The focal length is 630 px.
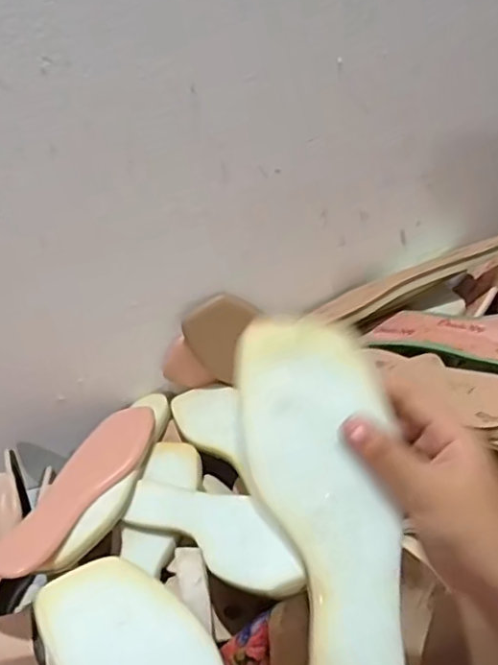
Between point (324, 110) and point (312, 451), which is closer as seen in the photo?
point (312, 451)

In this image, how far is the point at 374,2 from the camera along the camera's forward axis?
56.2 centimetres

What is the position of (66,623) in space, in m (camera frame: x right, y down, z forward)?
(-0.110, 0.175, 0.360)

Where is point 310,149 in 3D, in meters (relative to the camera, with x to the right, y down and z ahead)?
(0.058, -0.156, 0.623)

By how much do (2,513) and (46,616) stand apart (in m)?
0.29

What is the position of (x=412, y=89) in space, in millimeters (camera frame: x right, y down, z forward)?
(146, -204, 615)

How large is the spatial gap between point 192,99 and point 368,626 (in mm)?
443

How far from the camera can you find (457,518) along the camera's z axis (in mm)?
294

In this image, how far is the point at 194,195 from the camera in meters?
0.62

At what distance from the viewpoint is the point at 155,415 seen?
2.255 feet

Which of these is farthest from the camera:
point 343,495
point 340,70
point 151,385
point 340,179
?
point 151,385

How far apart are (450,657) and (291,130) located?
18.01 inches

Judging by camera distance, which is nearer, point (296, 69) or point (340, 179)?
point (296, 69)

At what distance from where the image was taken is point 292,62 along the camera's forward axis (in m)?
0.57

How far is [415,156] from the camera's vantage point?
666 millimetres

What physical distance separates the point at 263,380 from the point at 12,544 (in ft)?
1.16

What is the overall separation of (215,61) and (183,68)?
0.084 ft

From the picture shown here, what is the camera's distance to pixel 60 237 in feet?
2.00

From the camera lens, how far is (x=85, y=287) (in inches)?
25.45

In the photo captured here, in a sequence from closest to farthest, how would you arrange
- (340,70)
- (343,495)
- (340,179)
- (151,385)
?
(343,495), (340,70), (340,179), (151,385)

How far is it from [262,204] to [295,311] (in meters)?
0.12

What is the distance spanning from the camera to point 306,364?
1.109 ft

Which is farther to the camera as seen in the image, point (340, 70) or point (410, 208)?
point (410, 208)
